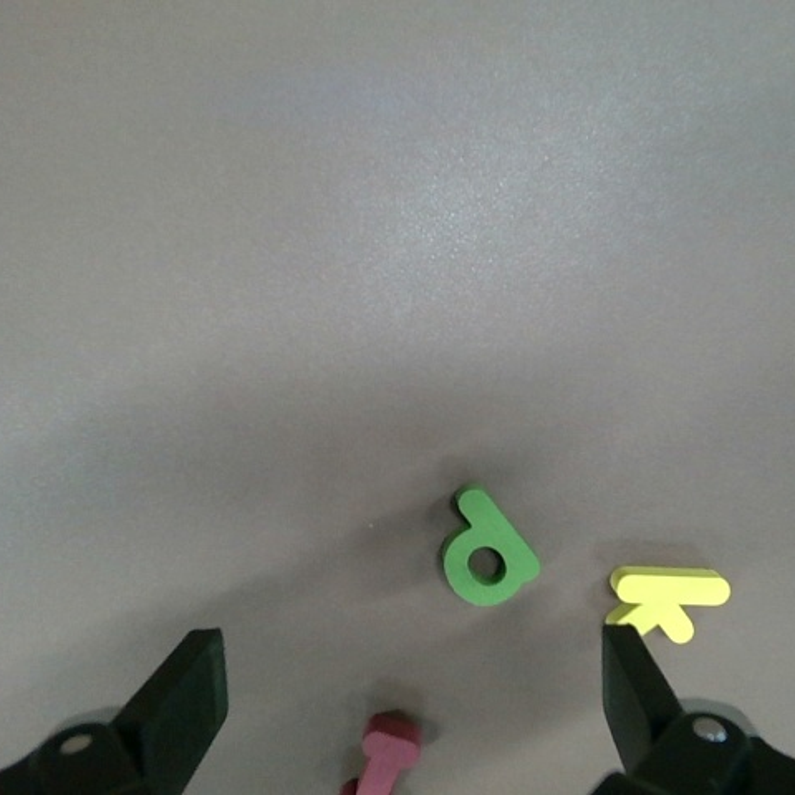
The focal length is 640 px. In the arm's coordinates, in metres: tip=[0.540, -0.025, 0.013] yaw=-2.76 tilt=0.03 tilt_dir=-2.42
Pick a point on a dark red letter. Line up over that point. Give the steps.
Dark red letter: pixel (385, 747)
Where the gripper would land: (417, 597)
Gap right in the image ≈ -0.010 m
Gap up in the image ≈ -0.041 m
Image right, in the arm's axes = (cos(yaw), sin(yaw)) = (cos(-2.76), sin(-2.76)) = (-0.928, -0.372)
Image up, in the arm's axes = (-sin(yaw), cos(yaw)) = (0.372, -0.928)
Move = gap right × image right + gap up × image up = -0.010 × (-0.928, -0.372) + (-0.041) × (0.372, -0.928) = (-0.006, 0.042) m
New position = tip + move = (0.540, -0.025) + (-0.006, 0.042) = (0.534, 0.017) m
Length of the move = √((-0.006)² + 0.042²) = 0.042 m
Lined up already (within 0.02 m)? 0.042 ≥ 0.02, so no
